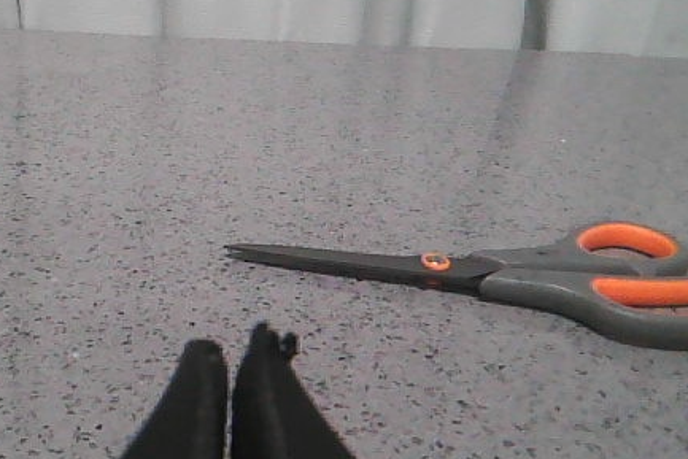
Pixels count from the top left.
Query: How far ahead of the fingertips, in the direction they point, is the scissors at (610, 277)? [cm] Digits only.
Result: 16.8
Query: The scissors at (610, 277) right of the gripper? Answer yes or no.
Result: yes
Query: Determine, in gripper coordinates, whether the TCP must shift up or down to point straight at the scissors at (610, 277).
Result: down
